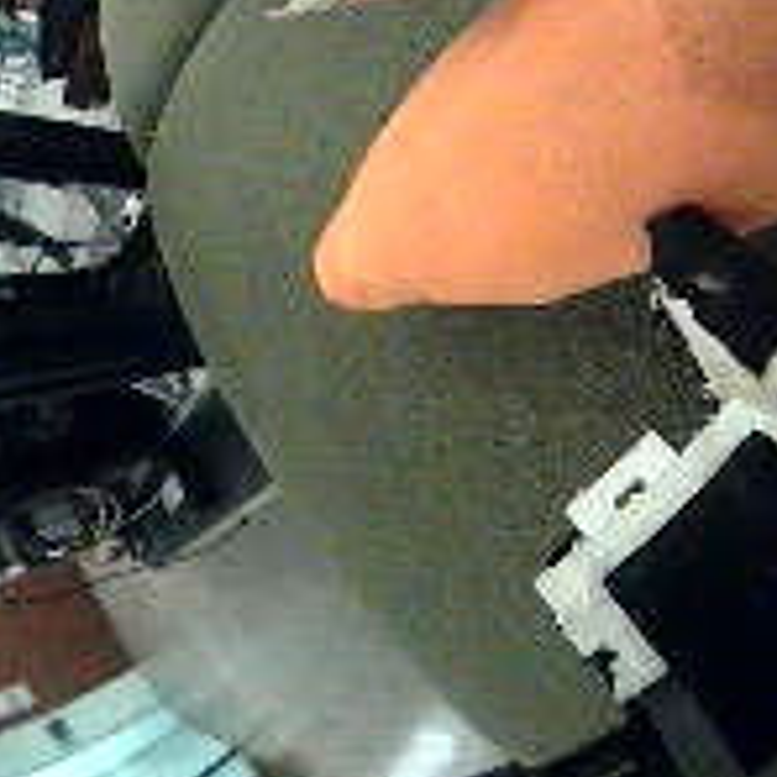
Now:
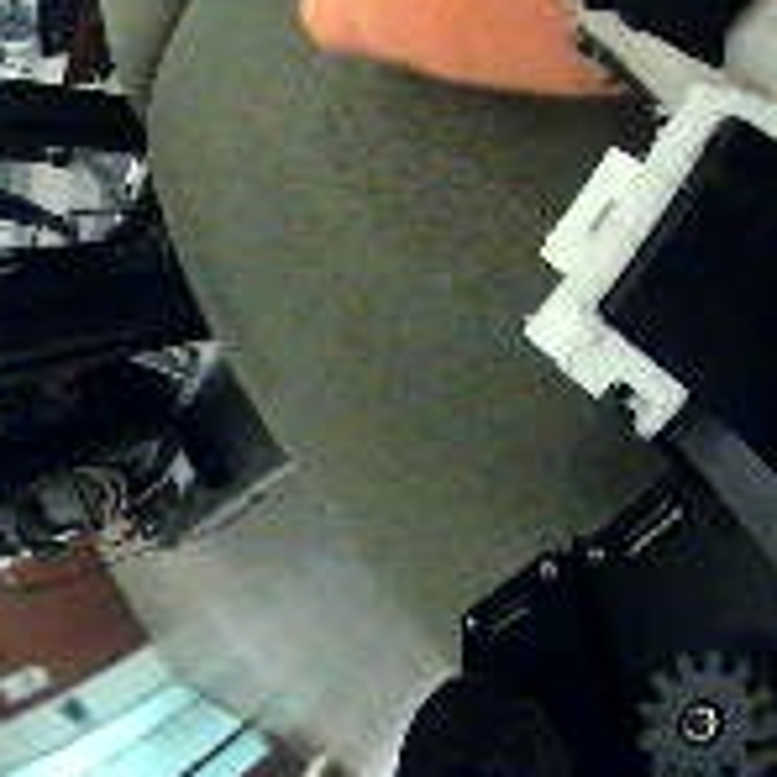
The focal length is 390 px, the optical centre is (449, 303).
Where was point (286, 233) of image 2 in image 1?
[277, 283]
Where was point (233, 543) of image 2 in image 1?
[222, 567]
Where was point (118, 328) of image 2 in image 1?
[116, 359]
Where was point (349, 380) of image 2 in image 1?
[331, 412]
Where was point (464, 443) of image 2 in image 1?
[428, 467]
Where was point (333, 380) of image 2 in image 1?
[318, 412]
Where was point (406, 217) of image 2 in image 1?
moved
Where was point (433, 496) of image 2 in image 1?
[403, 513]
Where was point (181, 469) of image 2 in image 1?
[171, 491]
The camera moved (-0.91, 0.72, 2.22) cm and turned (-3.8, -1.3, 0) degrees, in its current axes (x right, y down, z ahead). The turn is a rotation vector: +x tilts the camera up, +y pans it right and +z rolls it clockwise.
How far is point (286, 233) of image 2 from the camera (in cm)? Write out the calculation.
Match in image 1: (277, 283)
Lens distortion: too large to triangulate
Estimated depth ≈ 14.1 cm
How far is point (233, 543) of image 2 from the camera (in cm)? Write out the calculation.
Match in image 1: (222, 567)
Lens distortion: too large to triangulate
Estimated depth ≈ 110.4 cm
